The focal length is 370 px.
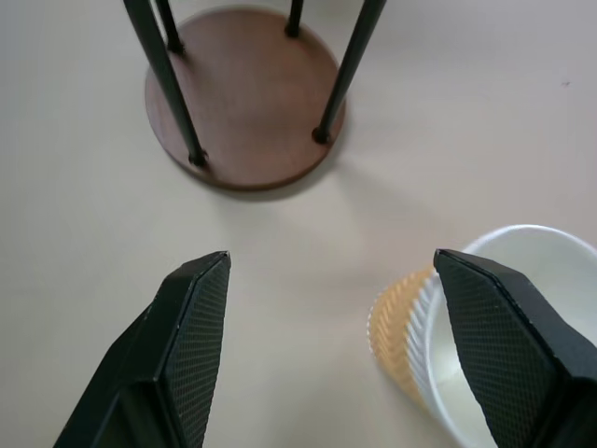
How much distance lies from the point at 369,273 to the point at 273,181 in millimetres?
72

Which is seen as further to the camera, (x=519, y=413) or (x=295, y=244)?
(x=295, y=244)

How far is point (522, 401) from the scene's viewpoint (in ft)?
0.211

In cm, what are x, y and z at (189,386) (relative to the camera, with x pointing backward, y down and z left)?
(-6.6, 2.9, 1.9)

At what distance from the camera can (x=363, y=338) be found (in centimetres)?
18.9

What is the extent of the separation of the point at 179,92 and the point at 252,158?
0.066m

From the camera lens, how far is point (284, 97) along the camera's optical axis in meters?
0.205

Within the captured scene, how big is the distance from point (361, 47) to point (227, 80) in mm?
96

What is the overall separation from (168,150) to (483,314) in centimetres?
16.8

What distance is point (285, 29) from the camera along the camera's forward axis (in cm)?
21.4

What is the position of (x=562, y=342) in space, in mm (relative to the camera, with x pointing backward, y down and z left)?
(-60, 19, -44)

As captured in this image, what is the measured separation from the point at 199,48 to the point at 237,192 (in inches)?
3.29

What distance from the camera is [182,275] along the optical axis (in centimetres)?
7.9

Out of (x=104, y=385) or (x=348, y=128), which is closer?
(x=104, y=385)

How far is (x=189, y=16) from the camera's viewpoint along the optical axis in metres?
0.222

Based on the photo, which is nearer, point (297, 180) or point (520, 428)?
point (520, 428)

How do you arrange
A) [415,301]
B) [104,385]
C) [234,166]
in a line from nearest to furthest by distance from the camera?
[104,385]
[415,301]
[234,166]

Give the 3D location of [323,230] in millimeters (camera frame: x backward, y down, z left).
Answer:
(-205, 3, -17)

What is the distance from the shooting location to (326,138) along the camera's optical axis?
0.650ft

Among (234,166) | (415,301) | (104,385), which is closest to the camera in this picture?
(104,385)

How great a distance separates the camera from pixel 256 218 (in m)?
0.201

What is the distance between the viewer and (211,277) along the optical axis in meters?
0.083
